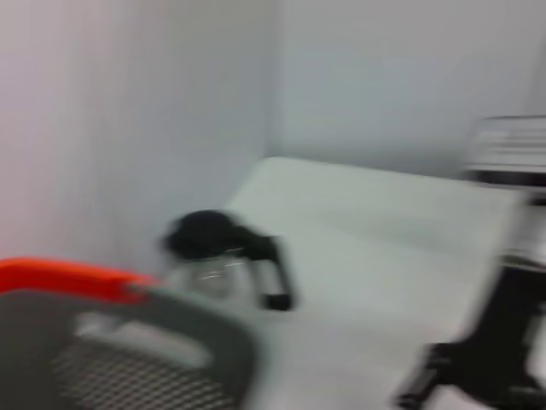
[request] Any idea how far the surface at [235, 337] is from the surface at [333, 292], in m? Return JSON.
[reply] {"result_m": 0.297}
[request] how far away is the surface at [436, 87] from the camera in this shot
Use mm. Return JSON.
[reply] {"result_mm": 776}
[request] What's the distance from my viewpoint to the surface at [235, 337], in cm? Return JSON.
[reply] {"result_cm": 33.6}
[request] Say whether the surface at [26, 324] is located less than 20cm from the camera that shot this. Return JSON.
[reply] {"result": false}
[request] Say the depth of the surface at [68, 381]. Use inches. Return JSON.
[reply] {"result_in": 17.3}
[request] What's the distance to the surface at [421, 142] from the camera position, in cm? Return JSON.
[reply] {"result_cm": 83.1}
